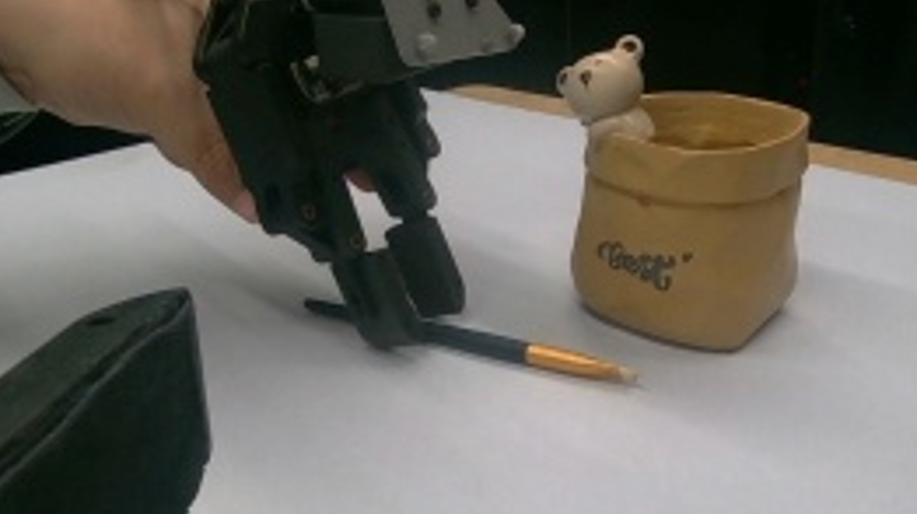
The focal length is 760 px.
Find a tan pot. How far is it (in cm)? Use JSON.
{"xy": [691, 218], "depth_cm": 25.3}
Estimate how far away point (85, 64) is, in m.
0.259
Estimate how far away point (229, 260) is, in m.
0.383
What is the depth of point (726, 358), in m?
0.271
